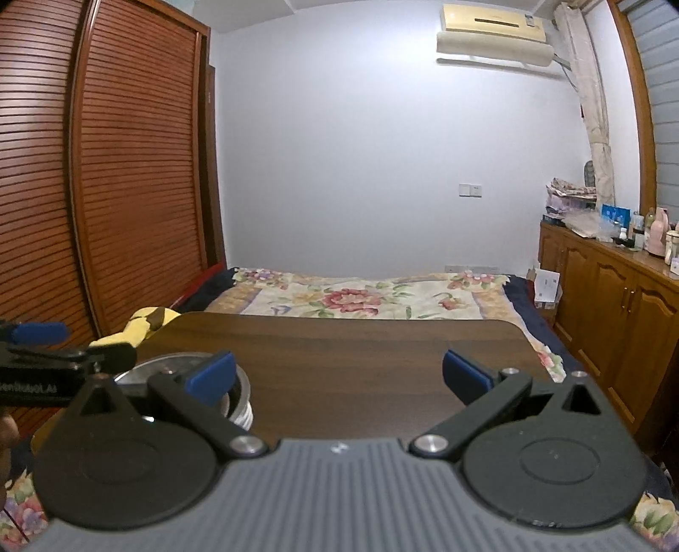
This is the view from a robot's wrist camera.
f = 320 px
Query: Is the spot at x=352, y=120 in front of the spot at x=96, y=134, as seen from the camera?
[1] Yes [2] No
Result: [2]
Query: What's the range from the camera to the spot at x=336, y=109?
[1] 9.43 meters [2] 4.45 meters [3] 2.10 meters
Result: [3]
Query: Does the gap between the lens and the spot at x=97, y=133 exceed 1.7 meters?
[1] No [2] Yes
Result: [1]
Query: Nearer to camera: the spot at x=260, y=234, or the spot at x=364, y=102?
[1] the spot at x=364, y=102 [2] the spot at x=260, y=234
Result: [1]
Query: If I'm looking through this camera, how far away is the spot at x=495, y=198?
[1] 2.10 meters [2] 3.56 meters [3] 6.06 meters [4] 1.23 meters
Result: [1]
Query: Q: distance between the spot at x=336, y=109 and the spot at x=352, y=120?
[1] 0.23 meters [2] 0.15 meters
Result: [2]
